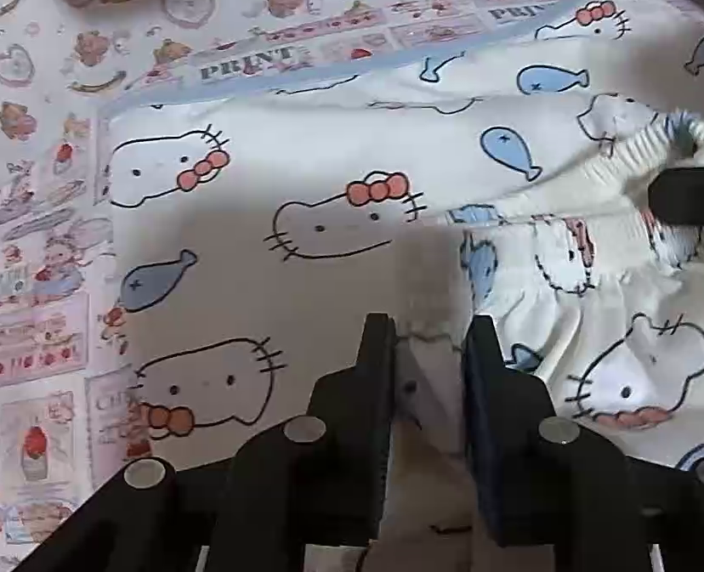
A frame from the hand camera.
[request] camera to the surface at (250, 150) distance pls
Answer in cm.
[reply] Close to 19.7 centimetres.
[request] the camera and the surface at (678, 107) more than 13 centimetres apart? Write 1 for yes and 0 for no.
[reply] 1
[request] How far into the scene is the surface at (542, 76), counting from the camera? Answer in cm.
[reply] Around 20.7 centimetres.
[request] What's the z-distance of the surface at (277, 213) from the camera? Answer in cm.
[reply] Looks like 18.5 centimetres.
